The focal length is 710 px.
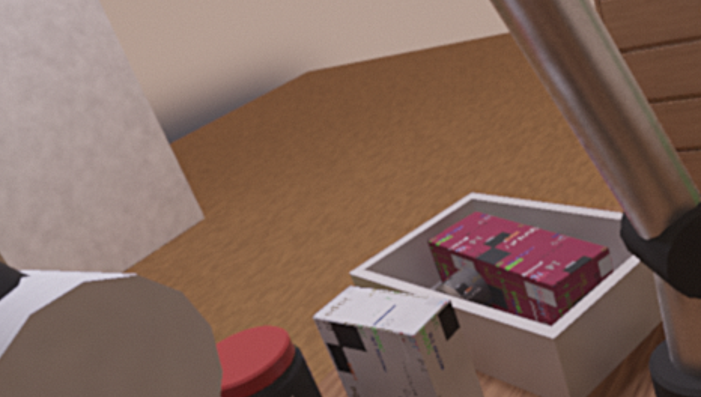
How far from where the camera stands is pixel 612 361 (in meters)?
0.596

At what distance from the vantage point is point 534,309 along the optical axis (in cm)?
67.1

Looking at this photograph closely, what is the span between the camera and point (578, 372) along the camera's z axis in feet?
1.871

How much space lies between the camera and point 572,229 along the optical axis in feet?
2.464

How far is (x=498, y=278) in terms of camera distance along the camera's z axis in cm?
70.6

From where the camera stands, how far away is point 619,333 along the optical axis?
597mm

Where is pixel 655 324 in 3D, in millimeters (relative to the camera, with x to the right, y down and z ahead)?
(285, 118, 628)

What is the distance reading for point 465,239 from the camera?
2.546 ft

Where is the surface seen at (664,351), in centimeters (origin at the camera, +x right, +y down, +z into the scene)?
(25.5, 12.4, 54.3)

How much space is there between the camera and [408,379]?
0.457 m

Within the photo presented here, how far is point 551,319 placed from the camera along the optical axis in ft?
2.142
